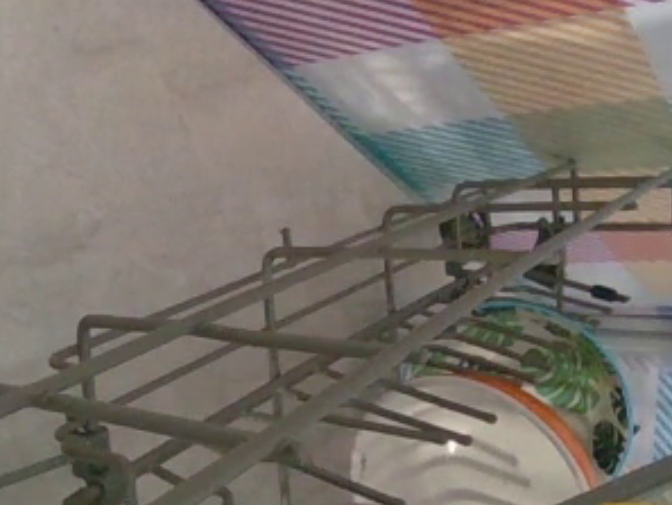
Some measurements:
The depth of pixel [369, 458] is 18 in.
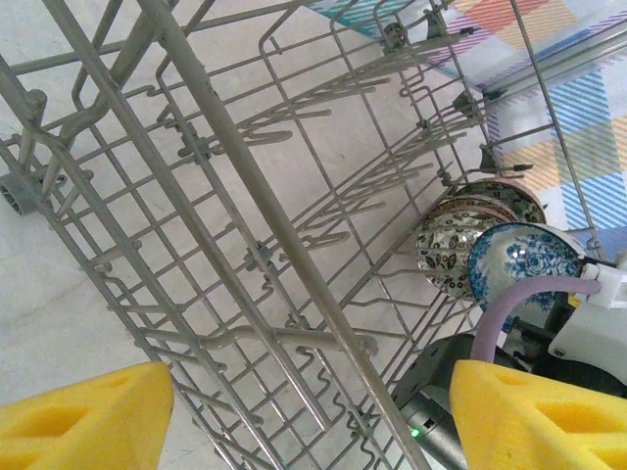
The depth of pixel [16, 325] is 9 in.
